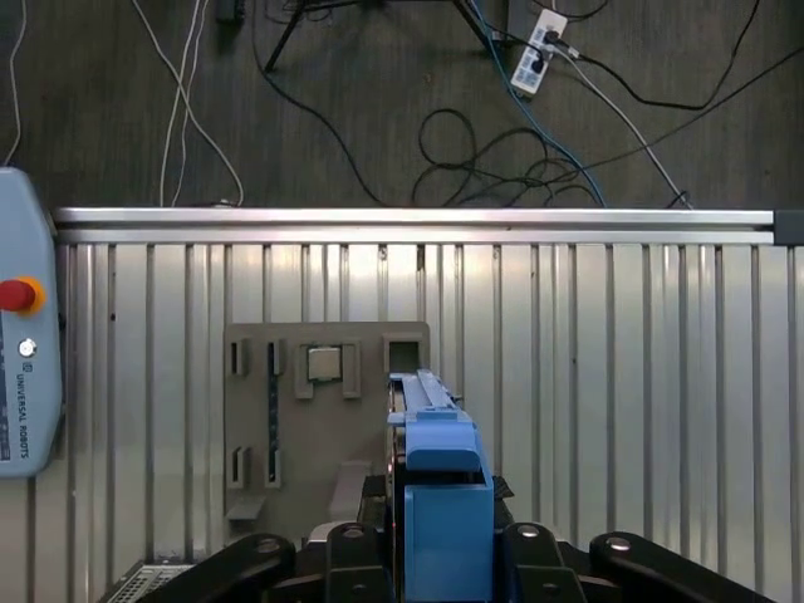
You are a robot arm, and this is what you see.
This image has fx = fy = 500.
The image puts the pendant located at 25,353 at a depth of 47 centimeters.
In reality, the small silver chip located at 324,364 is 3 centimeters wide.
The camera depth at the slatted desk located at 628,378 is 52 centimeters.
The pendant located at 25,353 and the slatted desk located at 628,378 sit about 60 centimeters from each other.
Between the disk located at 442,459 and the grey tray located at 320,416, the one lying at greater depth is the grey tray.
The camera sees the small silver chip located at 324,364 at a depth of 50 centimeters.
